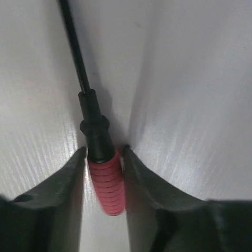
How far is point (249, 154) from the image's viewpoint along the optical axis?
0.16m

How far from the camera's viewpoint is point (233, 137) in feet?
0.49

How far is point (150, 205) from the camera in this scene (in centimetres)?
6.1

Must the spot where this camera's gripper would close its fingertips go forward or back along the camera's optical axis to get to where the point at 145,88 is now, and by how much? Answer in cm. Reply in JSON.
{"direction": "back", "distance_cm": 2.7}

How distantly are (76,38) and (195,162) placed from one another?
0.12 m

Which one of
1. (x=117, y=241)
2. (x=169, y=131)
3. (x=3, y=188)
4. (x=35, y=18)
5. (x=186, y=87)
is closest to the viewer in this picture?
(x=35, y=18)

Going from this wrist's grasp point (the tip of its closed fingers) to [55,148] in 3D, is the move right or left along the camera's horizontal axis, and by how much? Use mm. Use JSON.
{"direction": "left", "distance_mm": 33}

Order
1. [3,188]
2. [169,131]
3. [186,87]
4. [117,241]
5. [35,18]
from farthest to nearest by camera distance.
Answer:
[117,241], [3,188], [169,131], [186,87], [35,18]

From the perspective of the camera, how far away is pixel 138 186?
8.5cm

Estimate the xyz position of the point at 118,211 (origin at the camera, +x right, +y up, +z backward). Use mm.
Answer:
(-5, -63, -165)

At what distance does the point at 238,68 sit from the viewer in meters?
0.12

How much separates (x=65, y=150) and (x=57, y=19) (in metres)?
0.08

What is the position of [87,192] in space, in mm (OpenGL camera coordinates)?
(-32, -54, -182)

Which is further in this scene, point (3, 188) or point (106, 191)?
point (3, 188)

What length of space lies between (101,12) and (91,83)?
0.04m

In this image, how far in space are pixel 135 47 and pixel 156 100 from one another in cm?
3.3

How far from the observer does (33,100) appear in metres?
0.12

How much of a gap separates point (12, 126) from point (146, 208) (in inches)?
4.14

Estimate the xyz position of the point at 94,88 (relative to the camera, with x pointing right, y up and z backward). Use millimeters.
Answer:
(-17, 20, -119)

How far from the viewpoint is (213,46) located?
109 millimetres

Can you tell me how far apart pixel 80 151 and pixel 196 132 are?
7.3cm

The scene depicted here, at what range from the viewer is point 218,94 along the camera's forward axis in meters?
0.13

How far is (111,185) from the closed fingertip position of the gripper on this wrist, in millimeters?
22

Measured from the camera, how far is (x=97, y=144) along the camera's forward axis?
0.13 meters

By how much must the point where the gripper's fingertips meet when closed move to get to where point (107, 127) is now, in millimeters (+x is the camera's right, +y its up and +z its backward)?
(4, 16, 20)

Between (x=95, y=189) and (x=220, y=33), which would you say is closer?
(x=220, y=33)

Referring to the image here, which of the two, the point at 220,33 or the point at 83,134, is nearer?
the point at 220,33
